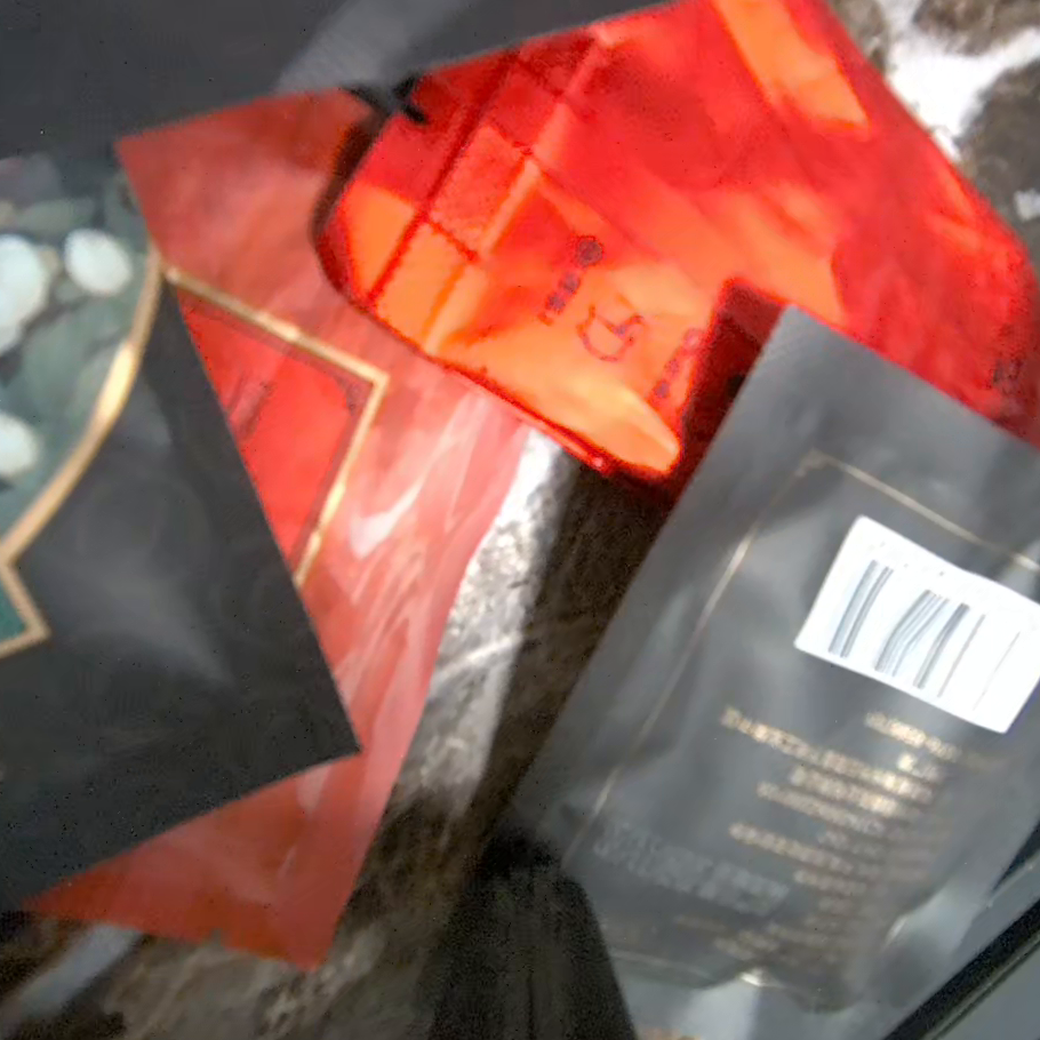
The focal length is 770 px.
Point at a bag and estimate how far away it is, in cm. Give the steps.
Location: (670, 172)
Edges: (537, 417), (919, 127)
Apparent size = √((919 - 537)² + (417 - 127)²) = 480 px
True size ≈ 5.1 cm
Distance = focal length · true size / apparent size = 770 · 5.1 / 480 = 8.2 cm
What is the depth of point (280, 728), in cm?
7.4
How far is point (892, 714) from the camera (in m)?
0.09
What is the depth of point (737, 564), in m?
0.08
